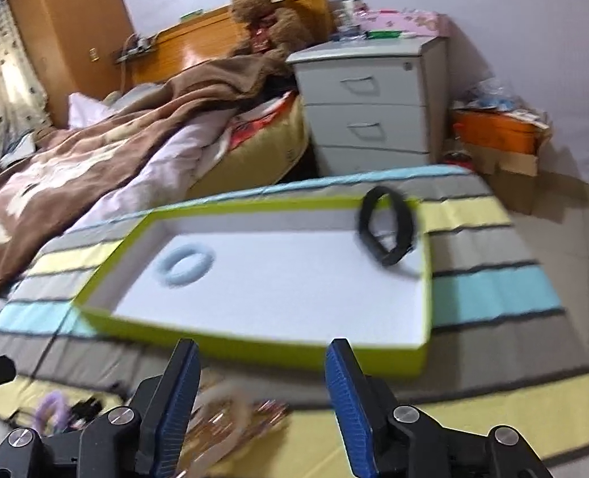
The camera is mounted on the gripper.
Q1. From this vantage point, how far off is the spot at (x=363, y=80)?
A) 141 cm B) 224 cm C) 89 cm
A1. C

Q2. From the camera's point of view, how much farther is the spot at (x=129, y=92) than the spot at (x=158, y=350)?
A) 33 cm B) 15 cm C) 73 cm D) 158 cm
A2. D

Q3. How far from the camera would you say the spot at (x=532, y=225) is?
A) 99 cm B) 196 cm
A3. A

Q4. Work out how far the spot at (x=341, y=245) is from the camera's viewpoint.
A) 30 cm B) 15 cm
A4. A

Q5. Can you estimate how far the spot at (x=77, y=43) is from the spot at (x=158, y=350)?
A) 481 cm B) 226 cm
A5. B

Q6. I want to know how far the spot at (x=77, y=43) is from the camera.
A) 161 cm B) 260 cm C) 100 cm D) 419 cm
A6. A

